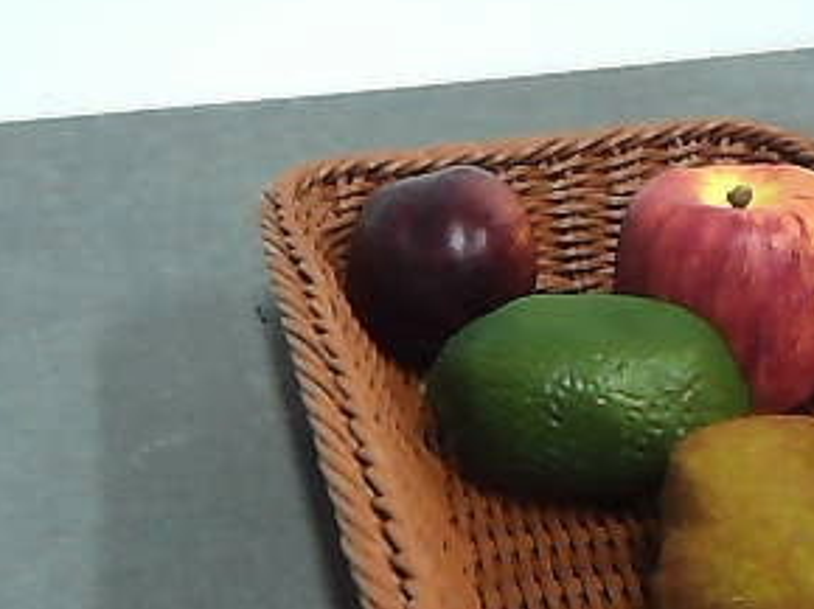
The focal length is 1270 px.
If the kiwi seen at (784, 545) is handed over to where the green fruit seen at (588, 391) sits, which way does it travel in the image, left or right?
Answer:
left
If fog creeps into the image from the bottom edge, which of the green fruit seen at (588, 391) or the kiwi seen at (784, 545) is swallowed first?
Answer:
the kiwi
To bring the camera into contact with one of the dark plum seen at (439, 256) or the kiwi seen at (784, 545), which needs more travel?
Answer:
the dark plum
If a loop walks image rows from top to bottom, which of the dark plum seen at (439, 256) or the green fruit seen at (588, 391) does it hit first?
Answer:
the dark plum
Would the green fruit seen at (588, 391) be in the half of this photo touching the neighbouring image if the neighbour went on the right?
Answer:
yes
